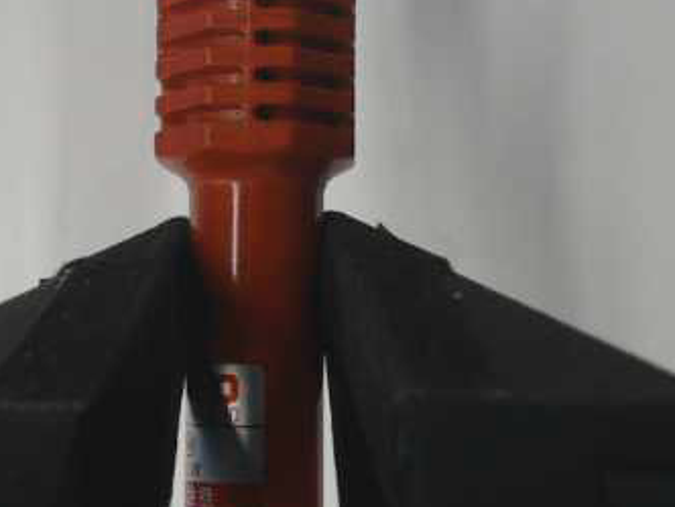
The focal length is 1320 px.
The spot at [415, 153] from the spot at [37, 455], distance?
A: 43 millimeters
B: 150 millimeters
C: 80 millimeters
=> B
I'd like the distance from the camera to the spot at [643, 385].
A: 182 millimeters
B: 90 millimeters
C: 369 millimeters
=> B
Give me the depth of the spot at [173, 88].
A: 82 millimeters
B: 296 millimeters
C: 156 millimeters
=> C
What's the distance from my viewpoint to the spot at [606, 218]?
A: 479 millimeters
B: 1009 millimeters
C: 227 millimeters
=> C
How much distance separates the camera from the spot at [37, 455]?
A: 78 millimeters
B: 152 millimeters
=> A
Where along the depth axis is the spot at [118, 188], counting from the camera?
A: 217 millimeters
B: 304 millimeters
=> A
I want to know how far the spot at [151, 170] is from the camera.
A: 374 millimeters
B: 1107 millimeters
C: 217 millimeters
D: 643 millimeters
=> C
